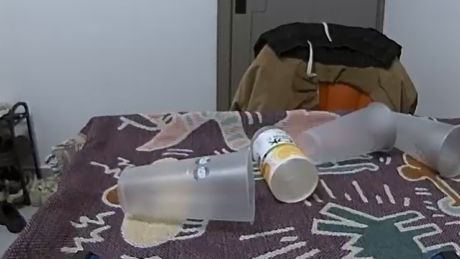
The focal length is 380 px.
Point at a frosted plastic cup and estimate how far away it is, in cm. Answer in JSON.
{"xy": [210, 187], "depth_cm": 40.5}
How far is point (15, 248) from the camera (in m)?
0.29
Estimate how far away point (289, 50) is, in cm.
126.9
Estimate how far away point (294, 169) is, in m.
0.47
